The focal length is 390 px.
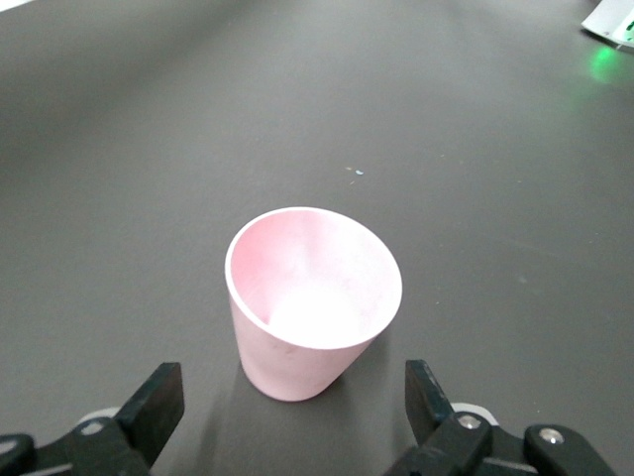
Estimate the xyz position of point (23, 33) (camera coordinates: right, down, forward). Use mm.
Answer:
(-318, -224, 410)

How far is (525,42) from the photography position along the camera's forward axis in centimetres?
80.0

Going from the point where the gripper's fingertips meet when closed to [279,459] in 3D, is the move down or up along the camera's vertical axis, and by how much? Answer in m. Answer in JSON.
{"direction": "down", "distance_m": 0.043}

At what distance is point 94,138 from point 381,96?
0.32m

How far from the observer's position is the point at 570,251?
0.34m

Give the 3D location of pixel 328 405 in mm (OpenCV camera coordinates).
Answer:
(4, 88, 207)

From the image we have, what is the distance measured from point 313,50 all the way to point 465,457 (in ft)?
1.82

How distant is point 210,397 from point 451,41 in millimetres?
731

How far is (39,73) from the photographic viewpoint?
0.36 meters

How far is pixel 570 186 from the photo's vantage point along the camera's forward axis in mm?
421

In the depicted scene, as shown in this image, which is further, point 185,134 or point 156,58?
point 156,58

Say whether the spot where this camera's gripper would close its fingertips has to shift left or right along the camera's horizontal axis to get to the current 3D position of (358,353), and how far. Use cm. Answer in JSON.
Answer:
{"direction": "right", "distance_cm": 2.6}

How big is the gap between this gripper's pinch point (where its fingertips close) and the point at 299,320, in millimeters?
64

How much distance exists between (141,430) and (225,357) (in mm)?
98

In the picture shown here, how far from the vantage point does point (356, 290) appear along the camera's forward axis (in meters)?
0.20

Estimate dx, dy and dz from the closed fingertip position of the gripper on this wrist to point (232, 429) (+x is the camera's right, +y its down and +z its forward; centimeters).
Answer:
(-3.3, 3.1, 2.5)

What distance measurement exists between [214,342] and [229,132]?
0.22 m

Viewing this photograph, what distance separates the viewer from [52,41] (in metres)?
0.41

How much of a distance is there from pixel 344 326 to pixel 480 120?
395 mm

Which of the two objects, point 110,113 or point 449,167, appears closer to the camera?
point 110,113

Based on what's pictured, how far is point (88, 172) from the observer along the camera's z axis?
0.29m

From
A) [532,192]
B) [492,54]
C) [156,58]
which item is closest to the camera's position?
[532,192]

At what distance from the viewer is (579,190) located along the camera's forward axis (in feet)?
1.37

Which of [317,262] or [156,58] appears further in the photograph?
[156,58]

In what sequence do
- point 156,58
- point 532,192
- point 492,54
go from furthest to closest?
point 492,54 > point 156,58 > point 532,192

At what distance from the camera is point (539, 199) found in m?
0.39

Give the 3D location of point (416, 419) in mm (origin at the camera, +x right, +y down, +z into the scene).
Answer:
(34, 63, 135)
